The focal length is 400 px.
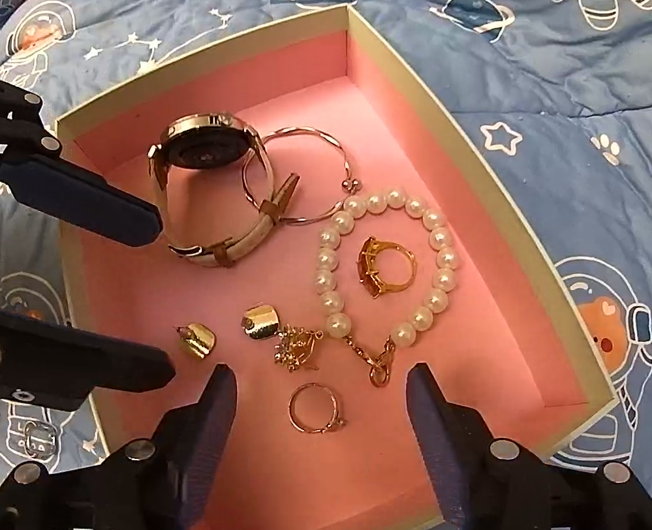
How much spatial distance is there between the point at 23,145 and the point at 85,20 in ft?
0.68

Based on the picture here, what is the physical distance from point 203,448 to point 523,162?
184mm

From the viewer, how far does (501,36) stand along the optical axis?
0.683ft

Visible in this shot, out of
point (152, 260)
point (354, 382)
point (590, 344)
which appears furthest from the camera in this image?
point (152, 260)

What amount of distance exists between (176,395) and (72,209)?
0.08 m

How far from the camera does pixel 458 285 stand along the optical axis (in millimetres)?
160

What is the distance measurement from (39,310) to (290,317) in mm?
124

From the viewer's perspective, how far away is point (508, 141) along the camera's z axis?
0.600ft

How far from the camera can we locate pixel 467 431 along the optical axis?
0.08 metres

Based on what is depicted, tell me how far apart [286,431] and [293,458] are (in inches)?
0.44

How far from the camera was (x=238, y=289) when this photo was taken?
16.4 centimetres

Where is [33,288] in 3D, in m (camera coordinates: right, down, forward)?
(-0.145, 0.011, 0.161)

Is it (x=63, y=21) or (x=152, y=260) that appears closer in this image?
(x=152, y=260)

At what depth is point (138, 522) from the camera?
0.05 meters

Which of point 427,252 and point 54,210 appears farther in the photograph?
point 427,252

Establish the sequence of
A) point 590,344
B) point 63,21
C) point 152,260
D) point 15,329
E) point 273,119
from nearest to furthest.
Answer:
point 15,329
point 590,344
point 152,260
point 273,119
point 63,21

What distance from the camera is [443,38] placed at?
0.21 m

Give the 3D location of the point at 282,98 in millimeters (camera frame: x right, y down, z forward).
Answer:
(-23, -88, 199)

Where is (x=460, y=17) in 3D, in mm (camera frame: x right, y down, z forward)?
(89, -163, 218)

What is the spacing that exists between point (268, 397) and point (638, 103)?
24.9 centimetres

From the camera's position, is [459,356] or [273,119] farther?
[273,119]

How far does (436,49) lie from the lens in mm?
208

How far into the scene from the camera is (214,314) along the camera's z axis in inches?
6.31
